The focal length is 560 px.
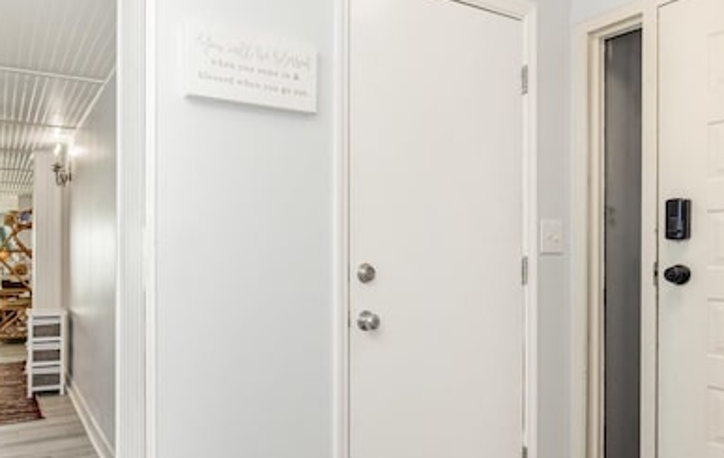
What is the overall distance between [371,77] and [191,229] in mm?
817

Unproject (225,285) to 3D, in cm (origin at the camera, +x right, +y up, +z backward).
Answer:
(-40, -16, -158)

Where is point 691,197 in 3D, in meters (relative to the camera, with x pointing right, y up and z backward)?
(1.12, 0.10, -2.18)

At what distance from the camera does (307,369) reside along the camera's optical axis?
171 centimetres

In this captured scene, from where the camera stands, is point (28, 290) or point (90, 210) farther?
point (28, 290)

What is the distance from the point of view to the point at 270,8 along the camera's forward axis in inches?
67.8

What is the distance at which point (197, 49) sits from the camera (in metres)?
1.55

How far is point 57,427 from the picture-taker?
134 inches

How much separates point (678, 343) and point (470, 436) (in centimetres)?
79

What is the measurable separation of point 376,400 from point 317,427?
0.84 feet

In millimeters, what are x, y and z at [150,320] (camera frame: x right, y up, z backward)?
(-574, -248, -1446)

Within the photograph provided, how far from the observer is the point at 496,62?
2.31m

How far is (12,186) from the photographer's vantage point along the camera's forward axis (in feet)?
24.1

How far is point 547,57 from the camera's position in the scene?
248 centimetres

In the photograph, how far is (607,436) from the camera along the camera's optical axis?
2443 millimetres

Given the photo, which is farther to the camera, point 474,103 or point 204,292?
point 474,103

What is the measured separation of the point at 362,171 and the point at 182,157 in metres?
0.62

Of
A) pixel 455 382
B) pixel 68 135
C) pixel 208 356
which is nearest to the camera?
pixel 208 356

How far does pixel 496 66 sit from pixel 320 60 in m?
0.80

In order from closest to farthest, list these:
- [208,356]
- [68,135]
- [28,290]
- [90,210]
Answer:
[208,356] < [90,210] < [68,135] < [28,290]

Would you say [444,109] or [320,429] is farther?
[444,109]

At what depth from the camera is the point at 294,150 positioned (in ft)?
5.69

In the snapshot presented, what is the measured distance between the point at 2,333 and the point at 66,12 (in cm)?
610
